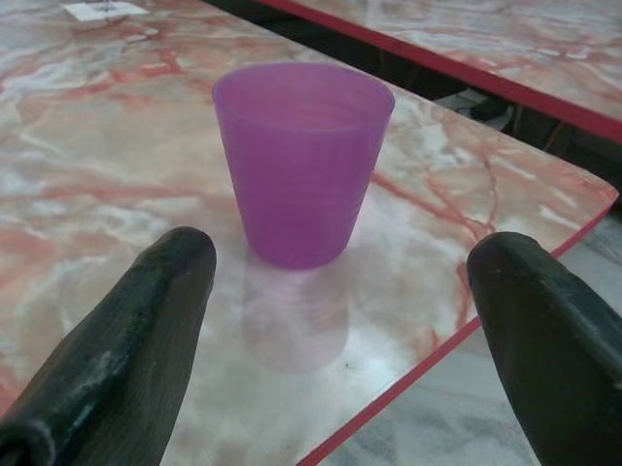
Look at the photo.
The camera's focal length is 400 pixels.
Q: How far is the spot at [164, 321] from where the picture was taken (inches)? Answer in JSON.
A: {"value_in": 2.7}
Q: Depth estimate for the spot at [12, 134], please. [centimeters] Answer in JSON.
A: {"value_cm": 28.2}
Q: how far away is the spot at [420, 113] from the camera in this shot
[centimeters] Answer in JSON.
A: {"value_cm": 34.2}
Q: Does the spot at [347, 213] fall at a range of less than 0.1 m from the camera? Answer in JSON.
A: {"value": false}
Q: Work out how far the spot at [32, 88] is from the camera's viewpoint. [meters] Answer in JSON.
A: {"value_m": 0.345}
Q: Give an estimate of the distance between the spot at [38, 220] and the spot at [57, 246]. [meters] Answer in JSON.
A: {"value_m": 0.028}
